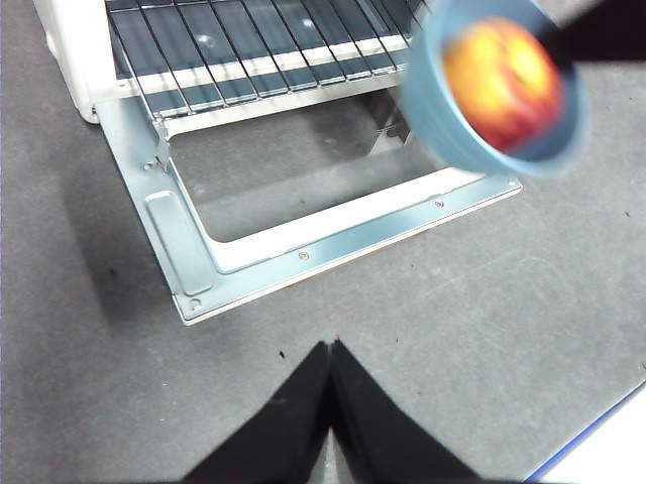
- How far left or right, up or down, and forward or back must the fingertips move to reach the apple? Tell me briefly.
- 9.1 centimetres to the right, 6.7 centimetres up and 15.6 centimetres forward to get there.
